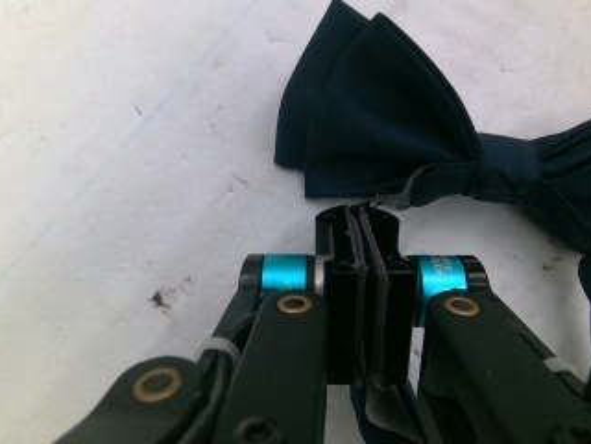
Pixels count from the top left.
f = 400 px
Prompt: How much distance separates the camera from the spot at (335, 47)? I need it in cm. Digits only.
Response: 9.8

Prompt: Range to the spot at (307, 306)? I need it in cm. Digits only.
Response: 7.2

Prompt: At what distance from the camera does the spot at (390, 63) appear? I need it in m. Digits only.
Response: 0.080

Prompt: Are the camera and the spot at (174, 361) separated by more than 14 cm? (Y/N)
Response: N.

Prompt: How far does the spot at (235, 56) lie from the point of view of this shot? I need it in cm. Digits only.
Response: 13.1

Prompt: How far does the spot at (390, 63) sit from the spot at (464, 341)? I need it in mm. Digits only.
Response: 54

